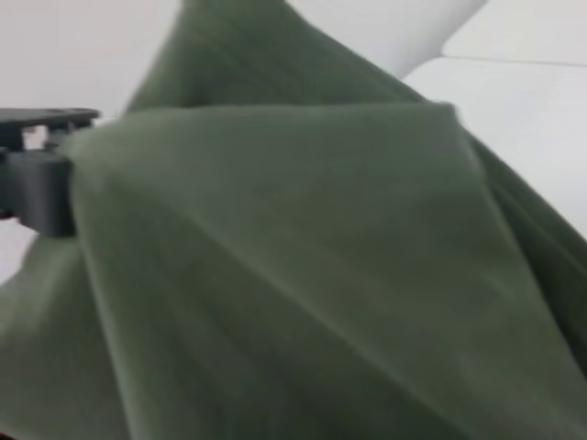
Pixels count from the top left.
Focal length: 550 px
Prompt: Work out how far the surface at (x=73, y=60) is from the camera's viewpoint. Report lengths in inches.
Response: 22.6

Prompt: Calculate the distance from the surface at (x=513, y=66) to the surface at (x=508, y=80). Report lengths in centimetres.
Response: 2.2

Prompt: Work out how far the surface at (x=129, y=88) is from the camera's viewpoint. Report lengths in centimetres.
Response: 60.1

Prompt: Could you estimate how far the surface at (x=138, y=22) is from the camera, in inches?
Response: 23.0

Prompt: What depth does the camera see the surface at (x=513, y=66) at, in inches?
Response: 21.3

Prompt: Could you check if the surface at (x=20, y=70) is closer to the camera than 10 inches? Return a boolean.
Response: False

